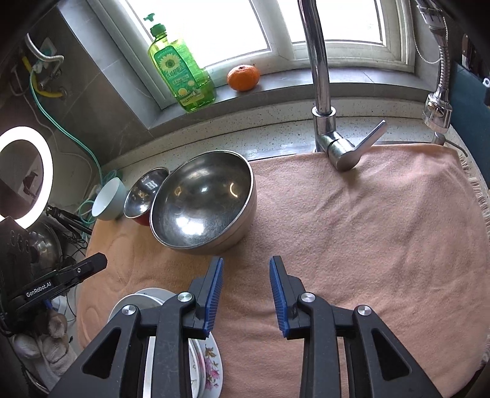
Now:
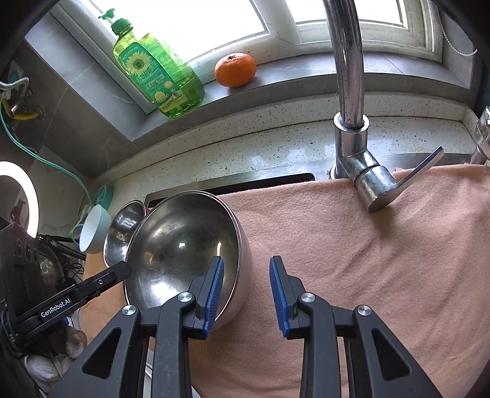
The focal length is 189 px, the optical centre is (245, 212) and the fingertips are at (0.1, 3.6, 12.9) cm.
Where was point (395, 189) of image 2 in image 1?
[354, 151]
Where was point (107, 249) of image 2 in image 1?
[127, 206]
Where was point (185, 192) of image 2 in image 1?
[208, 152]
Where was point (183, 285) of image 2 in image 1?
[200, 220]
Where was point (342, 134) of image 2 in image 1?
[317, 119]
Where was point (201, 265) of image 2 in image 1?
[217, 205]
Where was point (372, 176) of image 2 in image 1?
[338, 144]
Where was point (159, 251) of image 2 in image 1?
[184, 193]
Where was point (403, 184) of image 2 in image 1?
[360, 148]
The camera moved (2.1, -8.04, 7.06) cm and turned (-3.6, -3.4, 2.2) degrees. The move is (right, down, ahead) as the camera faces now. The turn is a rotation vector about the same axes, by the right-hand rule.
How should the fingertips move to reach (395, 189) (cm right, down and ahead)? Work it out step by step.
Same point in image 1: (354, 151)
Lens distortion: too large to triangulate
Estimated depth ≈ 12.9 cm
Right of the camera ≈ 13.4 cm
Down from the camera ≈ -2.0 cm
From the fingertips = (right, down, depth) - fingertips = (13.4, -2.0, 12.9) - (0.1, 3.6, 12.9) = (13.3, -5.6, 0.0) cm
Is that point where the fingertips would close? no
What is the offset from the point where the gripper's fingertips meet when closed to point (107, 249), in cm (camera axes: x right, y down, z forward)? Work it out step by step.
Same point in image 1: (127, 206)
Lens distortion: too large to triangulate
Estimated depth ≈ 23.7 cm
Right of the camera ≈ -22.0 cm
Down from the camera ≈ 6.0 cm
From the fingertips = (right, down, depth) - fingertips = (-22.0, 6.0, 23.7) - (0.1, 3.6, 12.9) = (-22.1, 2.4, 10.8) cm
Is that point where the fingertips would close? no
